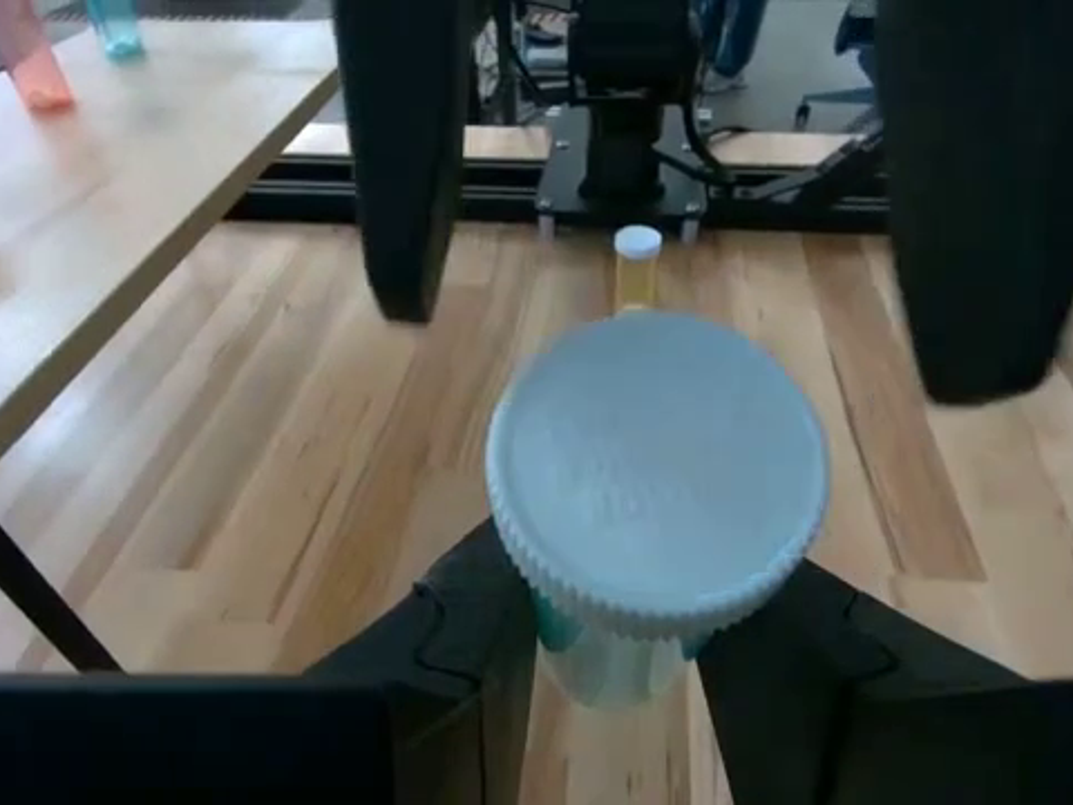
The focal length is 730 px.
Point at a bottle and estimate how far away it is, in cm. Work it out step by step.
Location: (653, 513)
Edges: (507, 554), (824, 432)
Apparent size = √((824 − 507)² + (554 − 432)²) = 340 px
Real size ≈ 2.9 cm
Depth = focal length × real size / apparent size = 730 × 2.9 / 340 = 6.2 cm
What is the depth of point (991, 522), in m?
0.33
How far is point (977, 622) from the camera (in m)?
0.30
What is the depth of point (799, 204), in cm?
51.7
